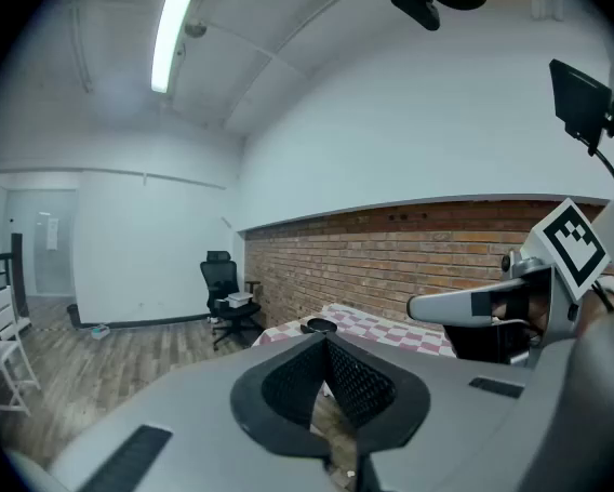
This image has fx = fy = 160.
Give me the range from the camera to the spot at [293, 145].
Around 1.50 metres
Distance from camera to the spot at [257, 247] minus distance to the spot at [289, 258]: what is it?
Around 0.58 metres
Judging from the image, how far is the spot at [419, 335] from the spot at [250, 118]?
Around 3.25 metres
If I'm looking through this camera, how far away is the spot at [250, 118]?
Around 2.18 metres
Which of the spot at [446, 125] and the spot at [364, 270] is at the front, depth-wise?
The spot at [446, 125]
